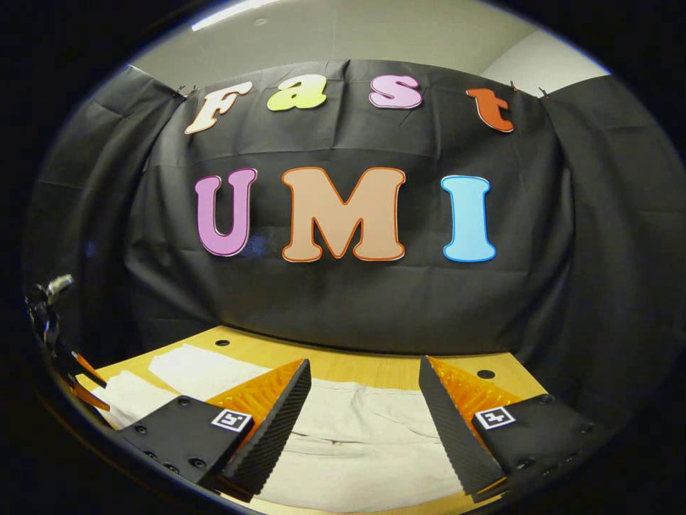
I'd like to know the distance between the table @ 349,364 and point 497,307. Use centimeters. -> I'd say 47.3 cm.
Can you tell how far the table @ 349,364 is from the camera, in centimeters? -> That's 57.5 cm.
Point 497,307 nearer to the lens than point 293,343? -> yes
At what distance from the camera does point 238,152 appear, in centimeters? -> Estimated at 63.2 cm.
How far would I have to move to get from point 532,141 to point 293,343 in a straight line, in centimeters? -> 120.3 cm
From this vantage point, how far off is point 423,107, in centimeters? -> Roughly 57.4 cm from the viewpoint.
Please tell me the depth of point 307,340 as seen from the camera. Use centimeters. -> 67.8 cm.
